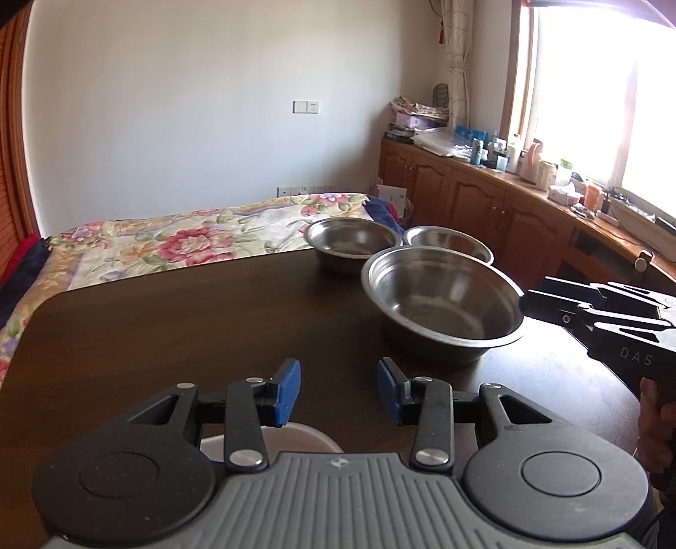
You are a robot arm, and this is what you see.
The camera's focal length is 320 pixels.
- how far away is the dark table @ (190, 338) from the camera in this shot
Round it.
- ~29 centimeters
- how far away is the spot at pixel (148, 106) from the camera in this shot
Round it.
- ~135 centimeters
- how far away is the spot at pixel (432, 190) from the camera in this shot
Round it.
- ~174 centimeters
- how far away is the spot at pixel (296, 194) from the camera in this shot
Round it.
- ~209 centimeters
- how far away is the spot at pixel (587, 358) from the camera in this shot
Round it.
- ~31 centimeters
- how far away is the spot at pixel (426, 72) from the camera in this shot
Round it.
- ~187 centimeters
